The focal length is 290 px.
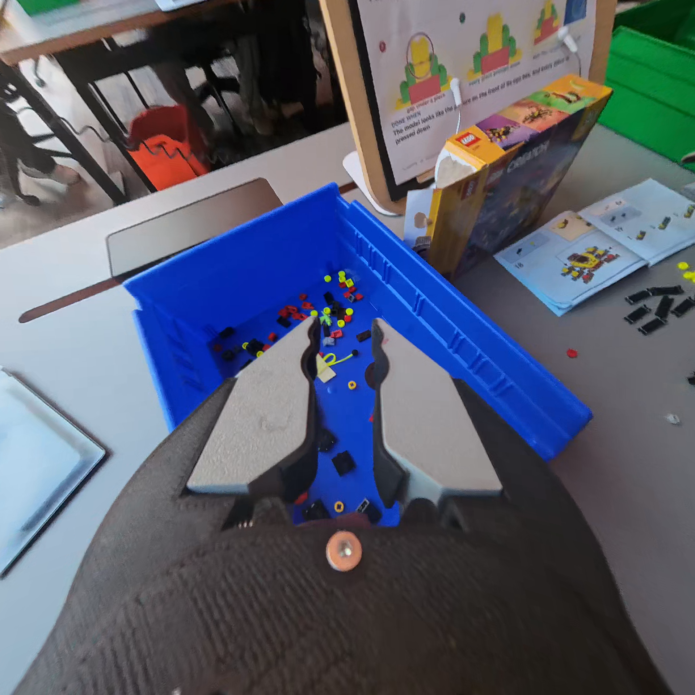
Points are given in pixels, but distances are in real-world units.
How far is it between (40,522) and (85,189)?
2.363 metres

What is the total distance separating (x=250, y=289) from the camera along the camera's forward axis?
1.022 ft

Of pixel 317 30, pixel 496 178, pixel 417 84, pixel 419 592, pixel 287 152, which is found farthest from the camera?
pixel 317 30

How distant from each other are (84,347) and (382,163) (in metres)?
0.393

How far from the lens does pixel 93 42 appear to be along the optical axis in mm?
1059

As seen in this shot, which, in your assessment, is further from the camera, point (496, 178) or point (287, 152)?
point (287, 152)

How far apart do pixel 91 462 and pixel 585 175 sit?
0.686m

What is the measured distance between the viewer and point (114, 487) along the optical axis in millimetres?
266

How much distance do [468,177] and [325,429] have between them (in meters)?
0.237

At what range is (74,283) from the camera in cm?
39.4

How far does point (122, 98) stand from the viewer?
2.301 metres

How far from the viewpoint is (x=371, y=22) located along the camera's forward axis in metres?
0.236

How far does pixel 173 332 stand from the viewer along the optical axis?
265 millimetres

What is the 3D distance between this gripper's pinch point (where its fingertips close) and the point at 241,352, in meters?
0.205

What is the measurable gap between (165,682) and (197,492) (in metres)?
0.029

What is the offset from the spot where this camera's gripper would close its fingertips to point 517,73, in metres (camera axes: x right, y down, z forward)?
(0.179, -0.273, 0.154)

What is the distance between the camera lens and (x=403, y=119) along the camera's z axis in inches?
10.99

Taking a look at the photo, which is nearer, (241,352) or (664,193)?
(241,352)

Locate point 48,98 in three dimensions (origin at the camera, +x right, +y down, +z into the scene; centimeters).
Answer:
(-244.8, -203.9, 238.6)

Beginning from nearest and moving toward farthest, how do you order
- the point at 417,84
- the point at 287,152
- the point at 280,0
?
the point at 417,84
the point at 287,152
the point at 280,0

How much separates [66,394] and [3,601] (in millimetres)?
175

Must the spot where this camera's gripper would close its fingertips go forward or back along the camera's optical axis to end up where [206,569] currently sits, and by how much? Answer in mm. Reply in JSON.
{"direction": "back", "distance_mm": 105}

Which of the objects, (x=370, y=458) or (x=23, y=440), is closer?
(x=370, y=458)

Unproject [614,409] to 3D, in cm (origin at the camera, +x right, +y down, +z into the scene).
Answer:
(24.0, 5.5, 26.2)

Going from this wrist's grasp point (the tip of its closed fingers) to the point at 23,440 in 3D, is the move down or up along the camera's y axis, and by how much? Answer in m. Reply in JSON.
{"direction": "down", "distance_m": 0.106}

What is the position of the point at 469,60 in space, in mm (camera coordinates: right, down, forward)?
(117, -277, 281)

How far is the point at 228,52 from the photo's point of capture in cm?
164.9
